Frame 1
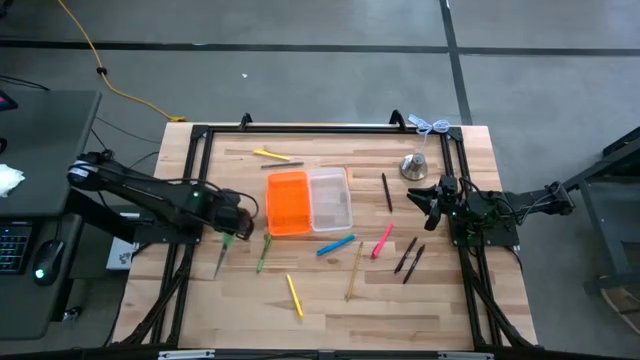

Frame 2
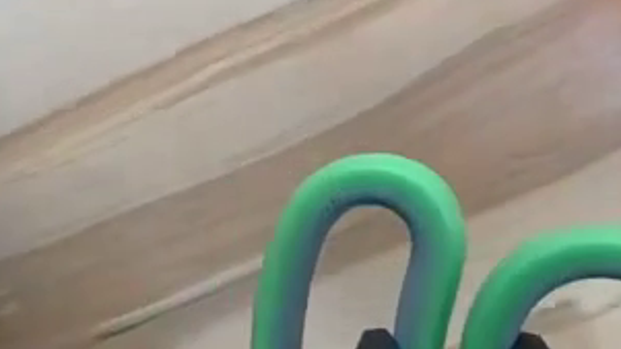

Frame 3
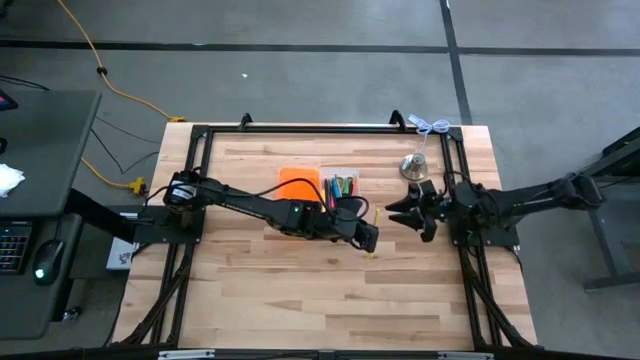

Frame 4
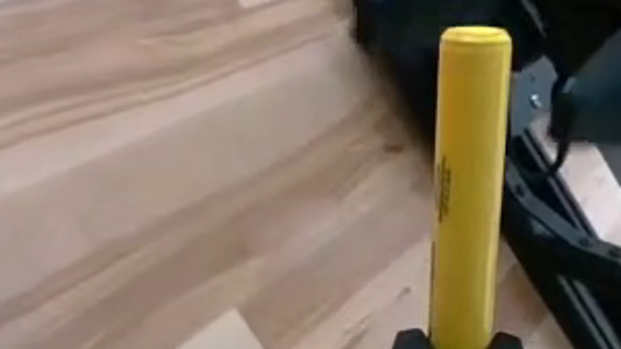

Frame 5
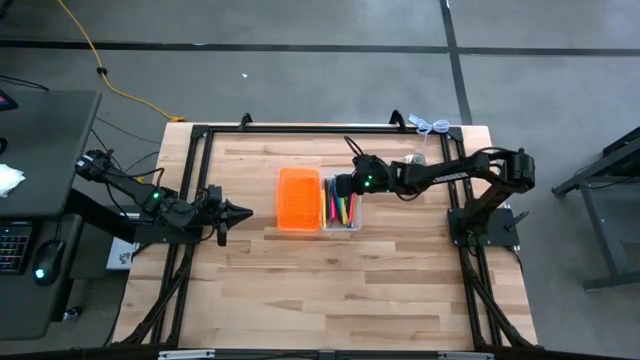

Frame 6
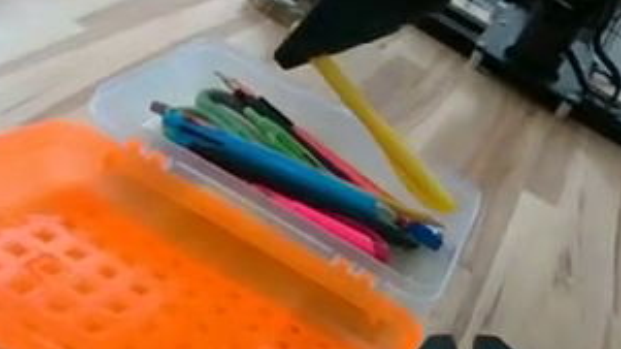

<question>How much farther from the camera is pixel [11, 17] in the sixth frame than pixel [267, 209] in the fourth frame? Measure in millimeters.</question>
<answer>138mm</answer>
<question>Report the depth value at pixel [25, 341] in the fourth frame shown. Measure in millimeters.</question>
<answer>268mm</answer>
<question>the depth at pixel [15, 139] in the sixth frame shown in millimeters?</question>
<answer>347mm</answer>
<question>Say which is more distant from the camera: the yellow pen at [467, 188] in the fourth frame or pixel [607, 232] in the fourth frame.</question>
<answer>Pixel [607, 232] in the fourth frame</answer>
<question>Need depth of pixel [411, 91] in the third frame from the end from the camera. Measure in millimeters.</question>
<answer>460mm</answer>
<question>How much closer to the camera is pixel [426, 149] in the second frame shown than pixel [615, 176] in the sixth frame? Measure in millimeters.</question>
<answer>469mm</answer>
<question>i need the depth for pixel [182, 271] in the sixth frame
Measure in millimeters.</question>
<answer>350mm</answer>
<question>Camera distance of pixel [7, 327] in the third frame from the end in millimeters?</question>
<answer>267mm</answer>
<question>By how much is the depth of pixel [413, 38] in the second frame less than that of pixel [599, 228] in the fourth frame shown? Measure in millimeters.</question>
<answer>353mm</answer>
